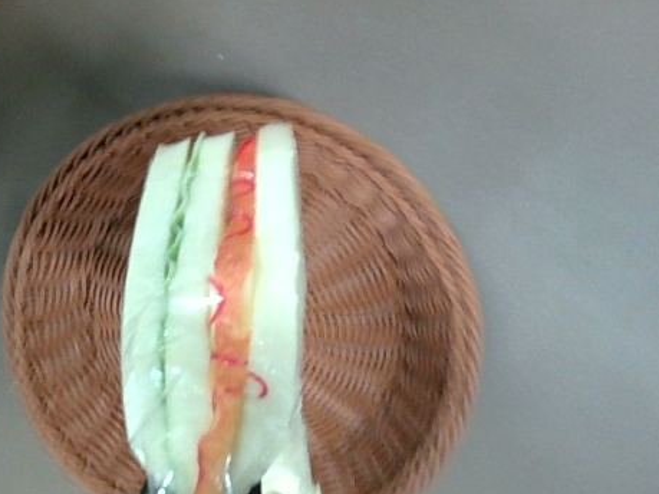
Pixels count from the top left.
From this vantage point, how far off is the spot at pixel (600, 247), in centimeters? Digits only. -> 36.2
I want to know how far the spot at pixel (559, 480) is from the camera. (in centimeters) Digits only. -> 39.5
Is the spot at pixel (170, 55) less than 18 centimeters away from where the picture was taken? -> Nope.
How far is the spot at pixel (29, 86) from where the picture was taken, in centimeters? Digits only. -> 35.6
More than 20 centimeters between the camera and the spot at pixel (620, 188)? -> Yep.
